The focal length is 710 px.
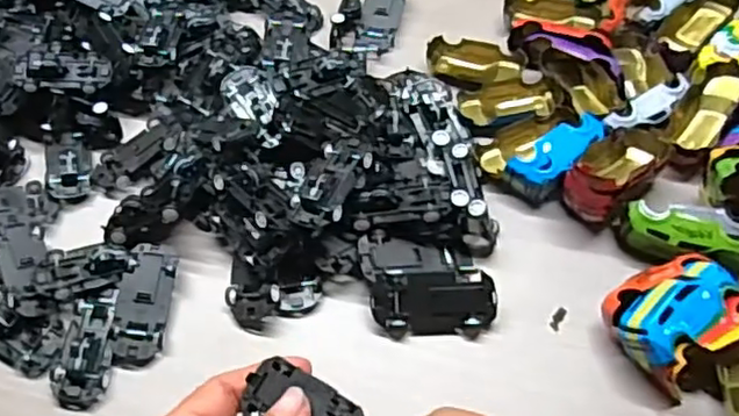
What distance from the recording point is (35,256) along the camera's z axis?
1.321 feet

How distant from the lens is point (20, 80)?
441mm

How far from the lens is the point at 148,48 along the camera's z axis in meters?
0.465

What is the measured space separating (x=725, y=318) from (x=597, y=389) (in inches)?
2.71

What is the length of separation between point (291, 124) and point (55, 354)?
0.623 ft

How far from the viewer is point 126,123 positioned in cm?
46.7

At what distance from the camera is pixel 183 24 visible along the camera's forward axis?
48.4cm

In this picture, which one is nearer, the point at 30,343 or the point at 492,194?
the point at 30,343

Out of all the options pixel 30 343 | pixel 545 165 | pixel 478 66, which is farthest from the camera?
pixel 478 66

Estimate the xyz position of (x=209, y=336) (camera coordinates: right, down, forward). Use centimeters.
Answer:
(-9.1, 7.0, 39.8)

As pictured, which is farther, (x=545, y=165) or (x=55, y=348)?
(x=545, y=165)

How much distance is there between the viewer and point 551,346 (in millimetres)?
399

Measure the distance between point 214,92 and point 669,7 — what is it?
0.314 meters

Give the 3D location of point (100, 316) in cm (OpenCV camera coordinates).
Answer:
(-15.4, 6.1, 39.7)

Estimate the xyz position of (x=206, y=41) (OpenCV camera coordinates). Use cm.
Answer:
(-11.7, -11.9, 48.3)

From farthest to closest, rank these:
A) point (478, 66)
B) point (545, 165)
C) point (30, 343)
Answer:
point (478, 66), point (545, 165), point (30, 343)

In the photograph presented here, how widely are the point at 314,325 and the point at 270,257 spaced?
4.5 cm

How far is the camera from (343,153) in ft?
1.348

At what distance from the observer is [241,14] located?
53.4 centimetres

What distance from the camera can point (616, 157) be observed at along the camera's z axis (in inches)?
17.51

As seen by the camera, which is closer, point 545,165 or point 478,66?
point 545,165
